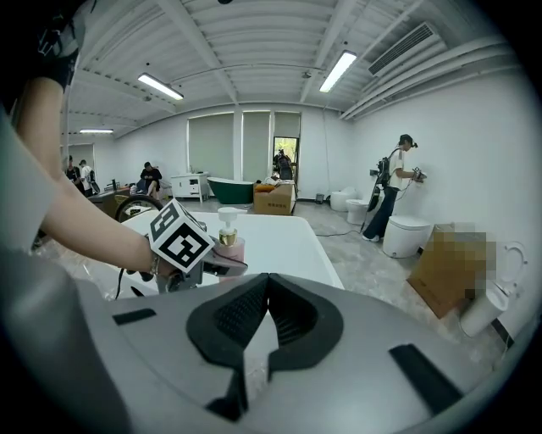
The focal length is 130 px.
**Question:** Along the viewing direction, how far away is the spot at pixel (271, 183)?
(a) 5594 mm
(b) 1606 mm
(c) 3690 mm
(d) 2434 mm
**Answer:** d

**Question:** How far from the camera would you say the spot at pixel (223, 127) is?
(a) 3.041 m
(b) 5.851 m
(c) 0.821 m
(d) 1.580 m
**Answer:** a

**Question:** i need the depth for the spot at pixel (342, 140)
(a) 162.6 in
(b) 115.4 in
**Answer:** b

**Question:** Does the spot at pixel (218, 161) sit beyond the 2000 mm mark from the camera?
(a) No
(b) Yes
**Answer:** b

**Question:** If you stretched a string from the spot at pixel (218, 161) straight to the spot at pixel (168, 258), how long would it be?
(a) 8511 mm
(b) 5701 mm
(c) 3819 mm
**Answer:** c

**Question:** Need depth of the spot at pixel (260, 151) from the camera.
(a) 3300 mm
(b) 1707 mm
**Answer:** a

